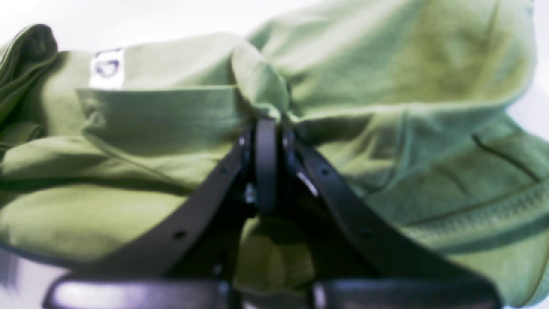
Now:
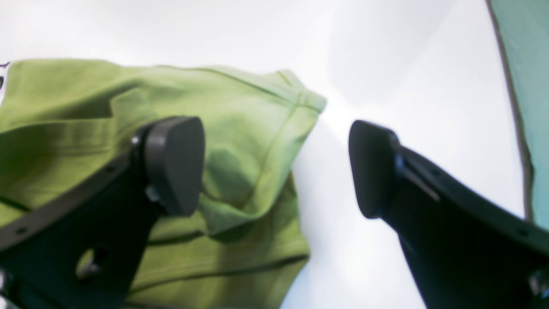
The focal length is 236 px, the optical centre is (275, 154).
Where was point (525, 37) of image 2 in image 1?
out of view
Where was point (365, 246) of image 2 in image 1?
out of view
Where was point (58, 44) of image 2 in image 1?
[164, 34]
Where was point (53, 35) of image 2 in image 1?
[159, 27]
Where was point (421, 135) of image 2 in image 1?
out of view
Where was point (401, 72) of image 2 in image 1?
out of view
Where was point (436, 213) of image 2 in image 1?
on the gripper
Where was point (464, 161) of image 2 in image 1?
out of view
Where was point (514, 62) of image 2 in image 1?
out of view
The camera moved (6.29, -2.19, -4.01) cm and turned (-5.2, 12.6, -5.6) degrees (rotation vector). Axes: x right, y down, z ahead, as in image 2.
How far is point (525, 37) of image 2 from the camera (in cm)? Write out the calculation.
Same point in image 1: out of view, so can't triangulate
Depth ≈ 22.4 cm
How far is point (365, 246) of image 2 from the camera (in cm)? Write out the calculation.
Same point in image 1: out of view, so can't triangulate
Depth ≈ 16.5 cm
